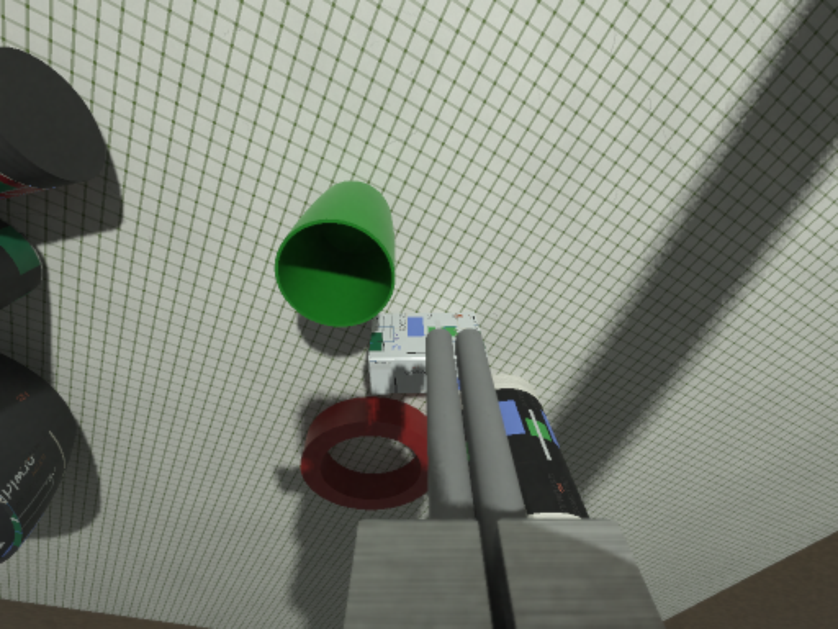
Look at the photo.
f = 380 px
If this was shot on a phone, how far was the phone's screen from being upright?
Approx. 58°
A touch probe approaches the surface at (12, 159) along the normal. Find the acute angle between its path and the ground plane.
Approx. 63°
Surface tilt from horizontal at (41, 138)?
Approx. 90°
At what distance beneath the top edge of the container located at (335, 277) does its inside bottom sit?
Approx. 69 mm
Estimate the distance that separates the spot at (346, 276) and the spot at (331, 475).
Approx. 187 mm
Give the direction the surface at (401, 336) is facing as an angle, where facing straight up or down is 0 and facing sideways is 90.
Approx. 90°
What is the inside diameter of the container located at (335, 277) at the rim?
Approx. 44 mm
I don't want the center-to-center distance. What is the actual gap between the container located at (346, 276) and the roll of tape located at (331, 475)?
Approx. 111 mm
